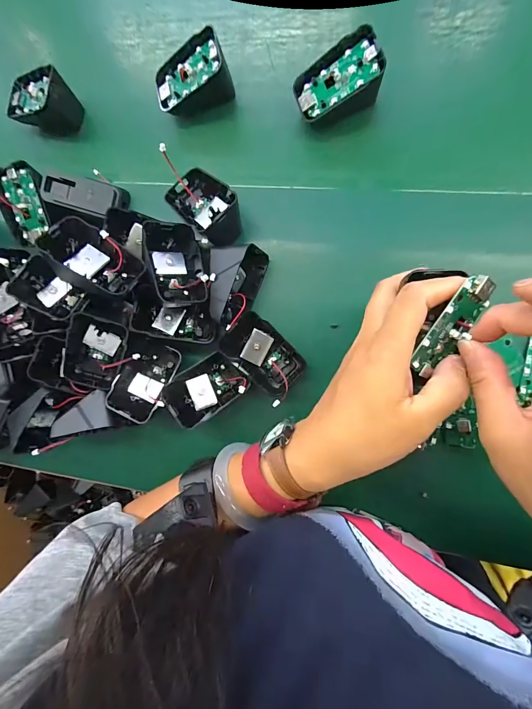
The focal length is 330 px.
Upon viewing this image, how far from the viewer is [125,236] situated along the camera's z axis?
283mm

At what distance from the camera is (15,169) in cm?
29.7

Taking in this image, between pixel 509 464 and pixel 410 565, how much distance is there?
0.277 ft

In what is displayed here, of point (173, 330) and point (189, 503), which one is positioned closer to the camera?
point (189, 503)

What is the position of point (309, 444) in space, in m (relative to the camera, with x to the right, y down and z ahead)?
(0.028, 0.057, 0.206)

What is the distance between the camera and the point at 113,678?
104mm

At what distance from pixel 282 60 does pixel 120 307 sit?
27.2 centimetres

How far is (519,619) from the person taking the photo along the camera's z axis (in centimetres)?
20.4

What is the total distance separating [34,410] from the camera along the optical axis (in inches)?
11.60

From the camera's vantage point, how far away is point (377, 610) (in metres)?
0.162

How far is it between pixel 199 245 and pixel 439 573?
28.9 centimetres

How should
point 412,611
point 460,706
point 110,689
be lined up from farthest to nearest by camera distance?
point 412,611, point 460,706, point 110,689

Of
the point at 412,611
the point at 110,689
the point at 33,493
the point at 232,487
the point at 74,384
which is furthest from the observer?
the point at 33,493

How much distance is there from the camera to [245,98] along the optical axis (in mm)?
311

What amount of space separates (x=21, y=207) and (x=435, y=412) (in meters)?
0.382

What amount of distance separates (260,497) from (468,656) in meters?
0.127

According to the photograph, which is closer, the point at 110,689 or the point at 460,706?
the point at 110,689

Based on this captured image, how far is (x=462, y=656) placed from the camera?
15.4 cm

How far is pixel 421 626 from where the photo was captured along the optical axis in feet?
0.532

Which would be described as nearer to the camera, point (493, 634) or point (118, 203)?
point (493, 634)

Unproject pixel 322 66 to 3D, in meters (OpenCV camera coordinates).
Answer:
(0.047, -0.239, 0.273)

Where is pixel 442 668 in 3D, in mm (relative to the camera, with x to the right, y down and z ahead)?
(79, 140, 147)
